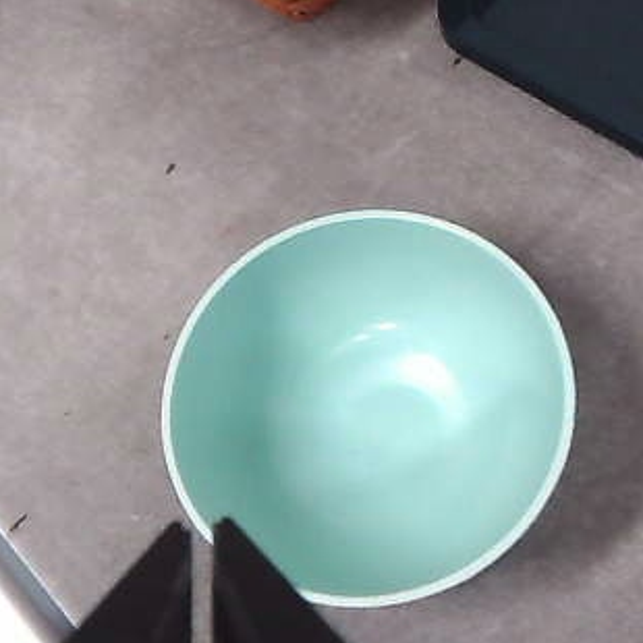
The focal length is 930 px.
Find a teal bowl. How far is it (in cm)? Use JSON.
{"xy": [372, 393], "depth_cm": 32.4}
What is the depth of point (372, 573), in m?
0.27
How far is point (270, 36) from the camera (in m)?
0.40
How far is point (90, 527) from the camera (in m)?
0.35
